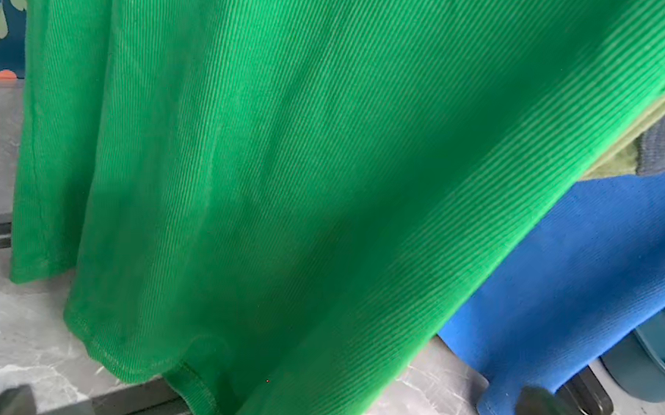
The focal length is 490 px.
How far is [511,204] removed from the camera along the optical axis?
0.149 meters

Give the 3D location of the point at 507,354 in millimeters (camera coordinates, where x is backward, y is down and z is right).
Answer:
(-478, 118, 153)

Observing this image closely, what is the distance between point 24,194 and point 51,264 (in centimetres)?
7.7

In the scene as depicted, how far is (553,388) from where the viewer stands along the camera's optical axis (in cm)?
44.7

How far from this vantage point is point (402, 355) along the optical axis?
0.647ft

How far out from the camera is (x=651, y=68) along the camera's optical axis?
0.118 m

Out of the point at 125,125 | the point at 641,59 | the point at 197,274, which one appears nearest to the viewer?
the point at 641,59

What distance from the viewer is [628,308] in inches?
14.94

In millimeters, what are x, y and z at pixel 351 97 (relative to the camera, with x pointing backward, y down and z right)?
(-174, -38, 6)

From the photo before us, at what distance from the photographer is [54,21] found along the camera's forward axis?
0.220 metres

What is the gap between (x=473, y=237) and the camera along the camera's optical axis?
0.160m

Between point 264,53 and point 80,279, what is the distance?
0.233m

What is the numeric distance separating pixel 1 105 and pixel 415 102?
46.9cm

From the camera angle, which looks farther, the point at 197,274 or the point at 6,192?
the point at 6,192

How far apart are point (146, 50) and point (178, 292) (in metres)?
0.130

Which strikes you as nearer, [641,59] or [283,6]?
[641,59]

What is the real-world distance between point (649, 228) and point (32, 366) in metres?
0.442

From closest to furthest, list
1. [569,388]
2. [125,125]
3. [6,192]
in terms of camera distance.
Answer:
[125,125] → [6,192] → [569,388]

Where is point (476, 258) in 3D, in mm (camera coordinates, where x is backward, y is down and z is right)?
(-163, 14, 44)

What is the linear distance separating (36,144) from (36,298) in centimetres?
15.5

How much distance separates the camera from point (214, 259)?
0.871ft

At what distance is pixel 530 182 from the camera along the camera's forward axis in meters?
0.143
